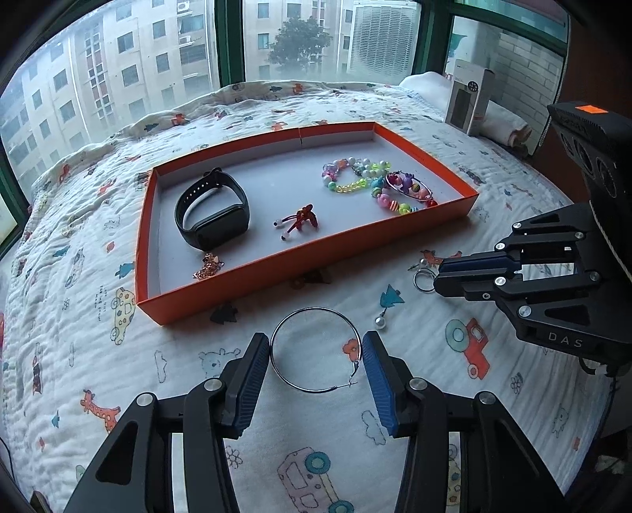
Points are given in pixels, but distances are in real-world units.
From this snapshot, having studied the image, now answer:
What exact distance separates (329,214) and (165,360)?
17.1cm

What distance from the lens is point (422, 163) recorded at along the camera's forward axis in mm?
253

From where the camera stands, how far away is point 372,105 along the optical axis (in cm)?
43.8

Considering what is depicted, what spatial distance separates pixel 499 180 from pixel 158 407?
46.3 cm

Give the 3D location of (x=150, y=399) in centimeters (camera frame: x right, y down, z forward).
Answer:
(-5.9, 4.5, 6.3)

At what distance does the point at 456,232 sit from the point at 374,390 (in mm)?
180

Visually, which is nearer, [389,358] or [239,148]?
[389,358]

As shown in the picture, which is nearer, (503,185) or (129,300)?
(129,300)

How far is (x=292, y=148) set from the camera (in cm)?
27.8

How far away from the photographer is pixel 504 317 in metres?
0.149

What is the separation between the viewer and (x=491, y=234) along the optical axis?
0.205m

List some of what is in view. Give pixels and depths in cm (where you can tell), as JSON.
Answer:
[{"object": "small copper charm", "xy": [209, 266], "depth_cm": 16.4}, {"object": "black fitness band", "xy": [213, 215]}, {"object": "pearl stud", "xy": [380, 323], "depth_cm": 14.4}, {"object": "large hoop earring", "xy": [316, 351]}, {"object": "quilted bed", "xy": [98, 355]}, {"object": "red knot ornament", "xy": [300, 220], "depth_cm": 18.7}]

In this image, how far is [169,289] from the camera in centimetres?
15.6

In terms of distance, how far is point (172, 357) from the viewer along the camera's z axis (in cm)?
12.8

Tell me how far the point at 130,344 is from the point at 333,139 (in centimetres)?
32.2

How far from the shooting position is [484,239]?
0.201m

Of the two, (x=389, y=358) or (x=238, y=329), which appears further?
(x=238, y=329)

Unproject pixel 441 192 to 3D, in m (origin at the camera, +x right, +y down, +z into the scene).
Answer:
(0.143, -0.094, 0.241)
